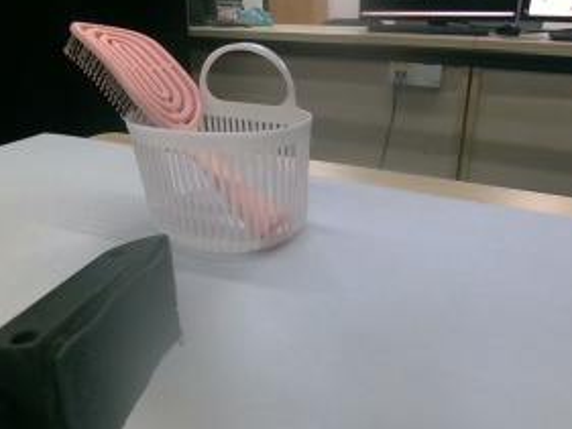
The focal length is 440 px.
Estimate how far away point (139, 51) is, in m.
0.355
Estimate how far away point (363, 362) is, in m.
0.232
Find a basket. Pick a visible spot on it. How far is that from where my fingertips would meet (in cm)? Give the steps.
Where the fingertips would meet: at (384, 244), depth ≈ 11.2 cm
Basket: at (222, 173), depth ≈ 29.4 cm
Forward = object depth − fingertip depth = 29.4 − 11.2 = 18.2 cm
Right of the fingertips ≈ -9.3 cm
Down from the fingertips ≈ -3.6 cm
Total distance = √(forward² + right² + down²) = √(18.2² + (-9.3)² + (-3.6)²) = 20.8 cm
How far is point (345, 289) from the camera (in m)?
0.290
